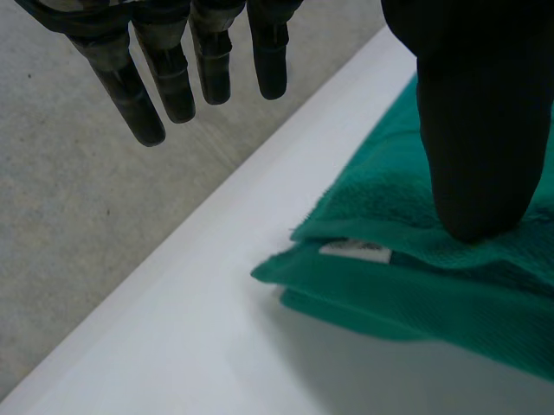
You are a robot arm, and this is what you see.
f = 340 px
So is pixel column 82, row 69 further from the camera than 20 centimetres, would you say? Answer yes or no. Yes
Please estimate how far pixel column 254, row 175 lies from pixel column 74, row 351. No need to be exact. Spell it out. Thirty-six centimetres
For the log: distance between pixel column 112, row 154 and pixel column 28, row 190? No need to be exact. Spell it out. Thirteen centimetres
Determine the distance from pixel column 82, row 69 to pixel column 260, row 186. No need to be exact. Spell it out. Thirty-four centimetres
